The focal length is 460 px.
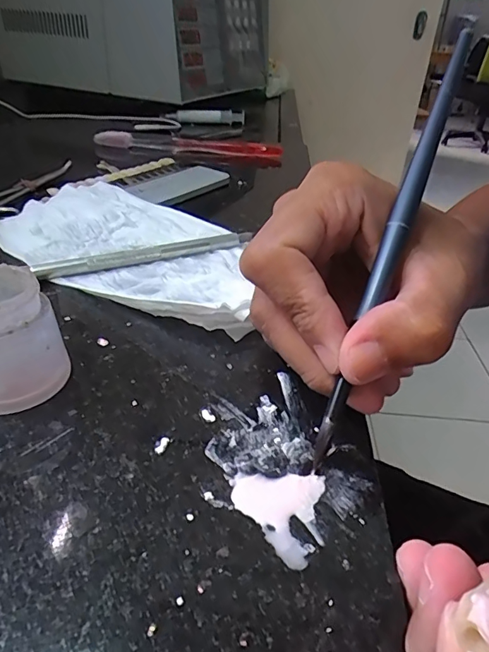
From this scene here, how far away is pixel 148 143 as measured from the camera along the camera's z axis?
1.540 ft

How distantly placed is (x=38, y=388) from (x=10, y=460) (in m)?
0.027

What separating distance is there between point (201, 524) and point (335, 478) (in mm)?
44

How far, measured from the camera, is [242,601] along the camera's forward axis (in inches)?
4.33

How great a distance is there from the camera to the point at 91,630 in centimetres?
10.3

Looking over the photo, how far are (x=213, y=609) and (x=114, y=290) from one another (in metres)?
0.158

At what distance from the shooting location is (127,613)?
0.349ft

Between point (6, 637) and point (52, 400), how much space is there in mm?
77

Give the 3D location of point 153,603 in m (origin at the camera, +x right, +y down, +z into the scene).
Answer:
(-0.022, 0.066, 0.108)

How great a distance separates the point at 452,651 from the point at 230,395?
103 millimetres

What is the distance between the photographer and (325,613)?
10.9 cm

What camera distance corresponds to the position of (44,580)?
11.1 cm

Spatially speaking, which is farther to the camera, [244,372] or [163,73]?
[163,73]

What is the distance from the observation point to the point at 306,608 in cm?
11.0

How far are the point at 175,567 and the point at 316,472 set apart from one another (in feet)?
0.166

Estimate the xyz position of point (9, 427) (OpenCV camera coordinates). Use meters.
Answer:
(-0.078, 0.034, 0.150)

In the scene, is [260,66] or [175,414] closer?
[175,414]

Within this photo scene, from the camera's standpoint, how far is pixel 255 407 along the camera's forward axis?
0.544 ft

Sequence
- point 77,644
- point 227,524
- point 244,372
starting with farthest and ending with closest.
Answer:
1. point 244,372
2. point 227,524
3. point 77,644

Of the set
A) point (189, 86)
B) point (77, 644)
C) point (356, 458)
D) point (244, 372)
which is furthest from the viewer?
point (189, 86)

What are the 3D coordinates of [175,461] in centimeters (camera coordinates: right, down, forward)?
(-2.2, 4.3, 14.4)

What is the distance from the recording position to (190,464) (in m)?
0.143

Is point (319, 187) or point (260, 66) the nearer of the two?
point (319, 187)
